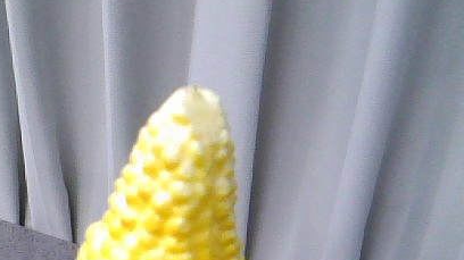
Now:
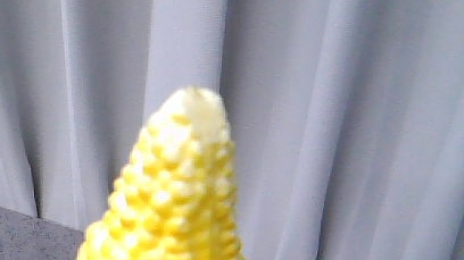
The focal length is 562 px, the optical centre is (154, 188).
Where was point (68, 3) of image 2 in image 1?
[110, 35]
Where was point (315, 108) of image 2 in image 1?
[355, 139]
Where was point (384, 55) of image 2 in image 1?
[426, 87]
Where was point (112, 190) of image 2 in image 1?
hidden
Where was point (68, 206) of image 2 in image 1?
hidden
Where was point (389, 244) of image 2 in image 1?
out of view
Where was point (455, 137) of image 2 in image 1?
out of view
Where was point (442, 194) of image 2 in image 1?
out of view
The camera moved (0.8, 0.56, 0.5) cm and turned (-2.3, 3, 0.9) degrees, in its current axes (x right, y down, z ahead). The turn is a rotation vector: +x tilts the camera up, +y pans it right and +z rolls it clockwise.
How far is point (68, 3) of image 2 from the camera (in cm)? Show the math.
In image 1: (110, 35)
Lens distortion: small
Corrected for the turn = (110, 35) rotated by (2.3, -3, -0.9) degrees = (77, 11)
Shift in x = 77 - 68 = 9 px, too small to triangulate
Depth: about 56.8 cm
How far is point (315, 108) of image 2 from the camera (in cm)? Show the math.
In image 1: (355, 139)
Lens distortion: small
Corrected for the turn = (355, 139) rotated by (2.3, -3, -0.9) degrees = (322, 114)
Shift in x = 322 - 315 = 7 px, too small to triangulate
Depth: about 54.8 cm
